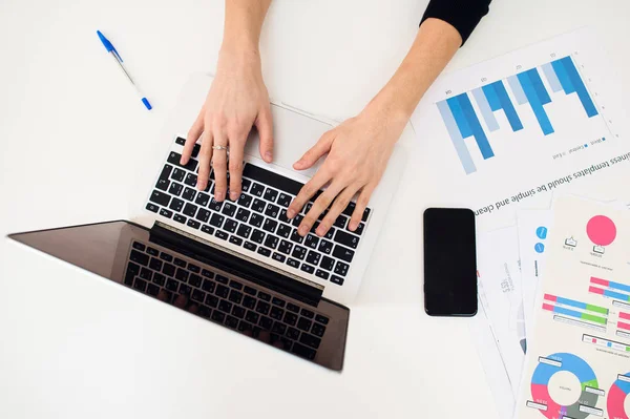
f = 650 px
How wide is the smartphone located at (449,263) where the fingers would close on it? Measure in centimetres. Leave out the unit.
6.6

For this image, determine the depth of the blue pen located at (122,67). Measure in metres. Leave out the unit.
0.881

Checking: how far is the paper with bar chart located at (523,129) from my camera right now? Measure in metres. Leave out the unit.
0.862

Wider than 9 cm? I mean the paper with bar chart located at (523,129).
Yes

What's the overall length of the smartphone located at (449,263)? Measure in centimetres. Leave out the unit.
13.7

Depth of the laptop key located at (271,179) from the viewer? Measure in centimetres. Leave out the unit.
83.5

